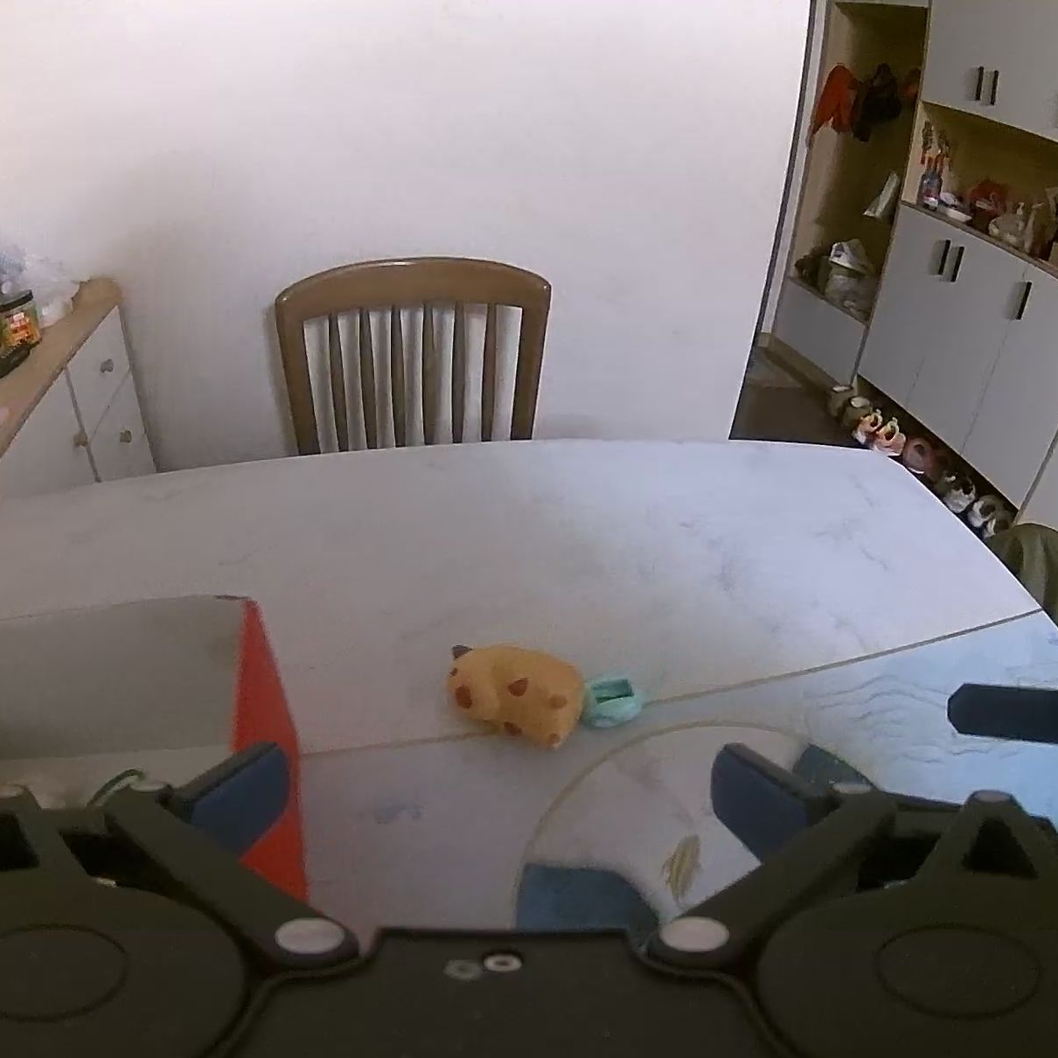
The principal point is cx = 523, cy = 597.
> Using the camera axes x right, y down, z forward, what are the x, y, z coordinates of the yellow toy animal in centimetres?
1.0, 4.9, 33.2
